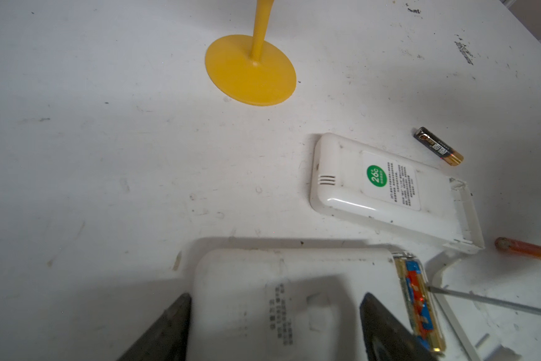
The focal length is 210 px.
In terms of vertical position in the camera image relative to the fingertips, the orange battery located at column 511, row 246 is further up.
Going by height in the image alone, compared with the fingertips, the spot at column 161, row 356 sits lower.
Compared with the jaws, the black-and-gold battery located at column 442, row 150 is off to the right.
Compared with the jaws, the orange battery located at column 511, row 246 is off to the right.
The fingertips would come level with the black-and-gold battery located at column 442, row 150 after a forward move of 11.4 cm.
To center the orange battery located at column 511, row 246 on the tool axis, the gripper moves 17.8 cm right and 2.3 cm down.
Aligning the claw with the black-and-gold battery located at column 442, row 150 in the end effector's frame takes 14.9 cm right and 2.9 cm up.
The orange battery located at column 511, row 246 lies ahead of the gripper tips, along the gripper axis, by 5.7 cm.
